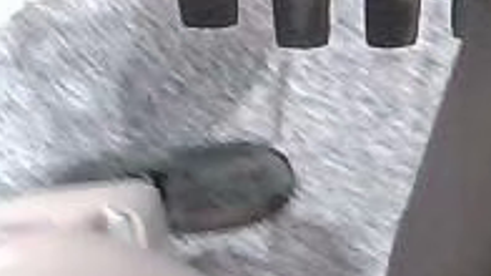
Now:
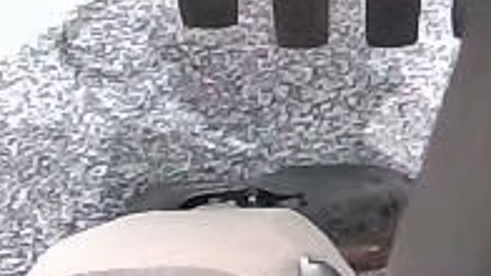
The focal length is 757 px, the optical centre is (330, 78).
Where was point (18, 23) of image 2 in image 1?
out of view
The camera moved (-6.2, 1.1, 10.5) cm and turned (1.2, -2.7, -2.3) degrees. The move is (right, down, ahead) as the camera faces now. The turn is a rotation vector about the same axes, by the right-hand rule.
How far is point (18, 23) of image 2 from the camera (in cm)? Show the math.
Same point in image 1: out of view, so can't triangulate
Depth: about 46.1 cm
